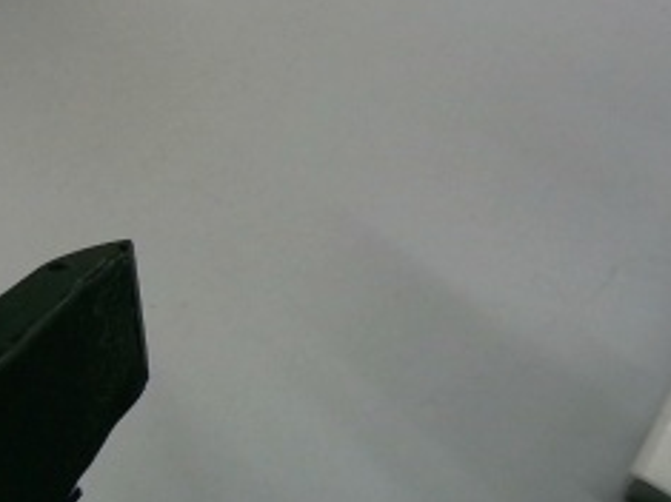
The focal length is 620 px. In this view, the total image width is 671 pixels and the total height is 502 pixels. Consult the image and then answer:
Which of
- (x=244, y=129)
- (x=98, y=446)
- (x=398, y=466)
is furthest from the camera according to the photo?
(x=244, y=129)

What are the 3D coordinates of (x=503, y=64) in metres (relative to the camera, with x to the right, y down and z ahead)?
(0.050, -0.055, 0.178)

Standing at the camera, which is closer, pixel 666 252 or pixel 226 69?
pixel 666 252

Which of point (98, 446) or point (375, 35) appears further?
point (375, 35)

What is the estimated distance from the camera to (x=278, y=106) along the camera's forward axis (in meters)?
0.194

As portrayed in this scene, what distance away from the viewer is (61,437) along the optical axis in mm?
72

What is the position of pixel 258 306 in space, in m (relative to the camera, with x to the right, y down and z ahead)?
(-0.019, 0.014, 0.159)

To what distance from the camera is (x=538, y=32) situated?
18.1 centimetres

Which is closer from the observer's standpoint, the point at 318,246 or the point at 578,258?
the point at 578,258

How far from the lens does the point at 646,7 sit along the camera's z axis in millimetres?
174

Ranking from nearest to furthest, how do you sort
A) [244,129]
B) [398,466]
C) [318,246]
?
[398,466], [318,246], [244,129]

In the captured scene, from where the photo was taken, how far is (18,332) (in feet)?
0.220

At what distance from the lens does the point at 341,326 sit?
150 millimetres

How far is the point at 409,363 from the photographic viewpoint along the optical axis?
5.53 inches

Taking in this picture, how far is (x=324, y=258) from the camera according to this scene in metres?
0.161

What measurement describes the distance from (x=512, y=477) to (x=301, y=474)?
0.144 feet

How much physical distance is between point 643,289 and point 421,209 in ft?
0.186

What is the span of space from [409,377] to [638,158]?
0.079m

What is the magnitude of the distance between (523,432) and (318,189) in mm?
84

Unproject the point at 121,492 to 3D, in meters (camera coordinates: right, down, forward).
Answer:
(-0.047, 0.053, 0.145)

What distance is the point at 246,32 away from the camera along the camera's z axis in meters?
0.218

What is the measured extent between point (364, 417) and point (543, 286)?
0.165ft

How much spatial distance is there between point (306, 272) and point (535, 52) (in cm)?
9.4
